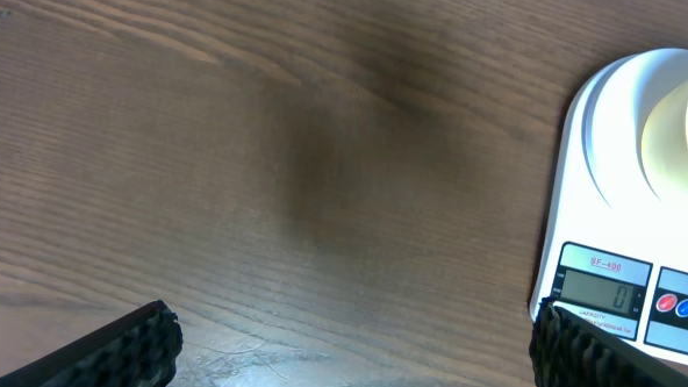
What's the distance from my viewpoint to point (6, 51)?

0.273 m.

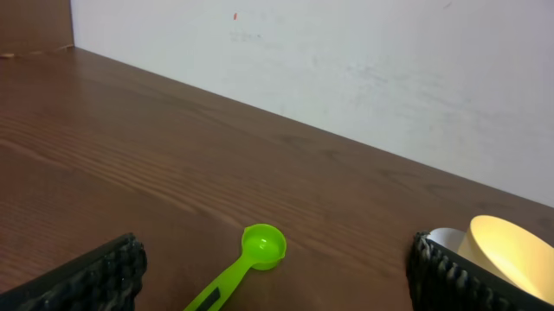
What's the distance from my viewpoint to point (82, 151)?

0.355 m.

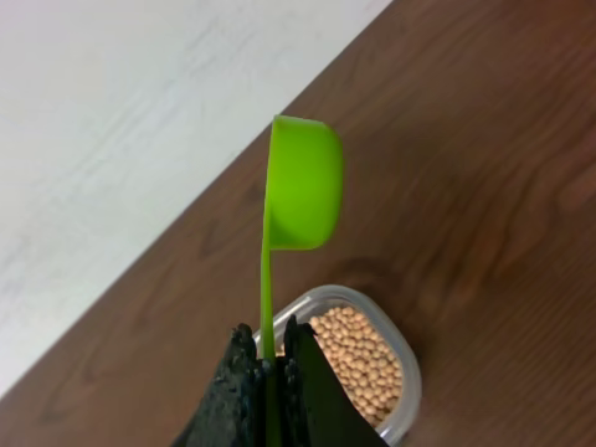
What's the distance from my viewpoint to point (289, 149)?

0.119 m.

